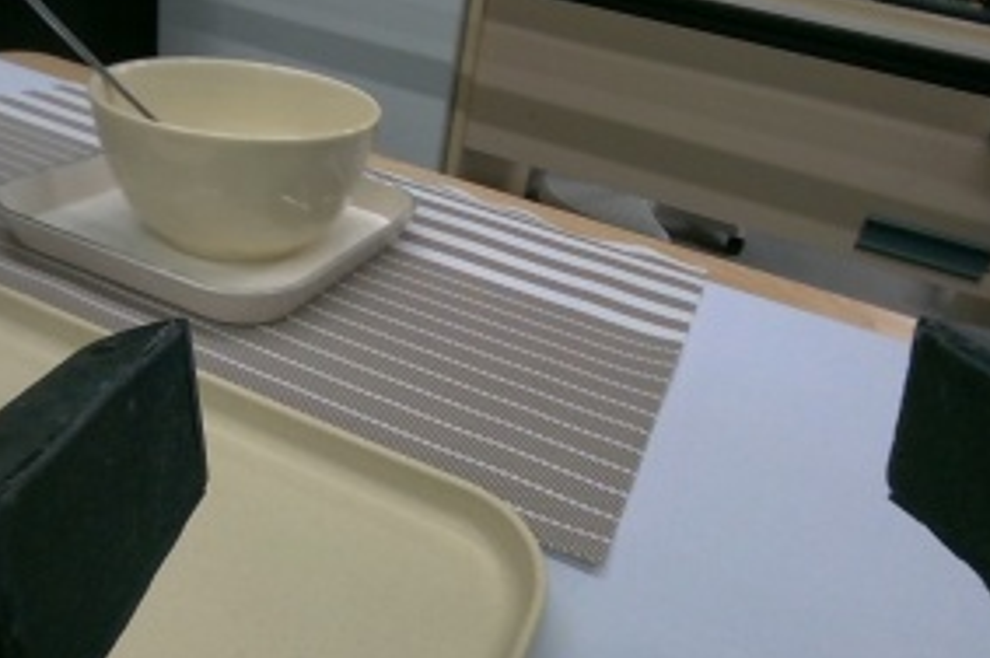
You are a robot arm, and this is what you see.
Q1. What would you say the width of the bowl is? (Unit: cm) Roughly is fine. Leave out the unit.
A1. 10

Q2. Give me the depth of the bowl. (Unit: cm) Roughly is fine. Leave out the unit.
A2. 29

